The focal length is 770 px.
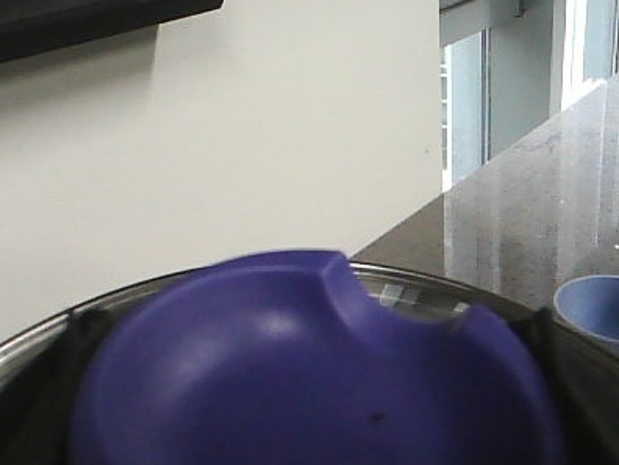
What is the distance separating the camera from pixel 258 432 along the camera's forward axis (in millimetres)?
88

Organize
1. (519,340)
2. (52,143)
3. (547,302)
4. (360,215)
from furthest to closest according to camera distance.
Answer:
(360,215) > (547,302) > (52,143) > (519,340)

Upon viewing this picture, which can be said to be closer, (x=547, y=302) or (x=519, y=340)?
(x=519, y=340)

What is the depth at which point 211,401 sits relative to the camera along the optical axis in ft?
0.29

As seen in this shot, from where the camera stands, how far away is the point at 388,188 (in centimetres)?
84.8

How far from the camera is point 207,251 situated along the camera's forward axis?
64.2 cm

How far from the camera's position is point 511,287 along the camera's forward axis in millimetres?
732

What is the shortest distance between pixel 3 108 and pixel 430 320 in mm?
392

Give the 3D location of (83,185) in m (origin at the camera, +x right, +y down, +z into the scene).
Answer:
(-0.156, -0.033, 0.533)

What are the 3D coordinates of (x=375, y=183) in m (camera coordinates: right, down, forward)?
(0.072, -0.052, 0.827)

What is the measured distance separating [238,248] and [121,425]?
1.940ft

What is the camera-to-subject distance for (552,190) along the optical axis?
2.975 feet

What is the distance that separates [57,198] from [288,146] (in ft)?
0.77

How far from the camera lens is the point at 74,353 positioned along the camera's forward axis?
90mm

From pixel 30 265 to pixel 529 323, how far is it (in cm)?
46.9

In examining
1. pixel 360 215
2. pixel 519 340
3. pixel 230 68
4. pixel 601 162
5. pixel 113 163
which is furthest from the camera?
pixel 601 162

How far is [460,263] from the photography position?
0.77 meters

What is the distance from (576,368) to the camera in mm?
87

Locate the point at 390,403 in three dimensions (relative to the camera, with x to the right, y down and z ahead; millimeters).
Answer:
(9, 19, 89)

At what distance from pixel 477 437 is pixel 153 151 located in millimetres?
512

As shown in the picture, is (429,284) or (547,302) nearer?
(429,284)

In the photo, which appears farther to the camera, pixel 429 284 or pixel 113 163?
pixel 113 163

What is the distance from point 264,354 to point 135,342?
1.5 cm
